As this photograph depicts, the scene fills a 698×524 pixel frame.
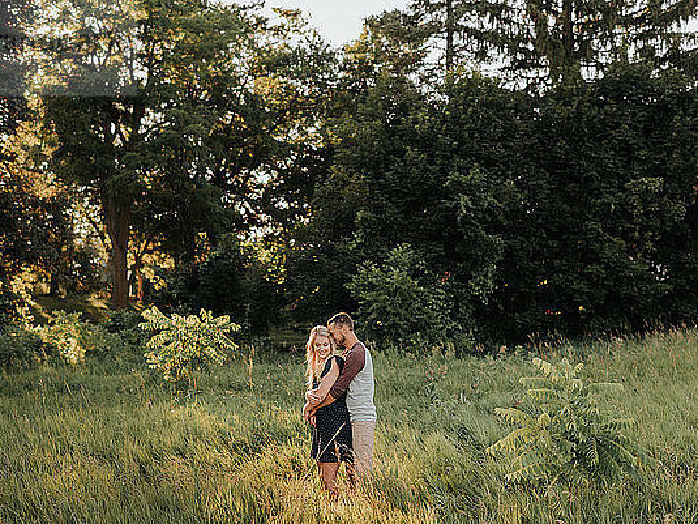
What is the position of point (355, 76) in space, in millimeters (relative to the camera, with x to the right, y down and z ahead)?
(257, -7436, 23938)

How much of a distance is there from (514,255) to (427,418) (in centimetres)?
879

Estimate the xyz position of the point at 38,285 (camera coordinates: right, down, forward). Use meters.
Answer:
(-16.03, 1.21, 30.34)

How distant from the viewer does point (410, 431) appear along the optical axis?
256 inches

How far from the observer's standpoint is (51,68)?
21629 millimetres

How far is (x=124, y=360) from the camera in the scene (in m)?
13.0

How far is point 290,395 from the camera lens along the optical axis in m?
9.32

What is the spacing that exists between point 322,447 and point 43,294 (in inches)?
1248

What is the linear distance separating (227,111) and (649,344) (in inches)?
726

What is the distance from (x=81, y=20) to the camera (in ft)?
71.7

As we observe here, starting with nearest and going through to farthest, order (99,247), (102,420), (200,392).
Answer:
(102,420) < (200,392) < (99,247)

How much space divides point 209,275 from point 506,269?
810 cm

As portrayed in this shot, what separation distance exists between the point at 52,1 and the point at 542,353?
833 inches

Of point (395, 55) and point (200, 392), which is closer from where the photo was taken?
point (200, 392)

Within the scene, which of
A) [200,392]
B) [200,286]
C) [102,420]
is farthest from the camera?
[200,286]

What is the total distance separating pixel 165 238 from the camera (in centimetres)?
2594

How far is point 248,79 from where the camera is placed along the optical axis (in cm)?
2660

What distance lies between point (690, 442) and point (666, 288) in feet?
31.7

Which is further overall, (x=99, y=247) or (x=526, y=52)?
(x=99, y=247)

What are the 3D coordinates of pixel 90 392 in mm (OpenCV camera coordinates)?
(-4210, 2126, 9599)

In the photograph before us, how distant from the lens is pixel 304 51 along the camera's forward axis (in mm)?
24443

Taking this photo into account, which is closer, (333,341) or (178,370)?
(333,341)

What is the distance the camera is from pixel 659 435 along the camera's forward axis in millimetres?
5922
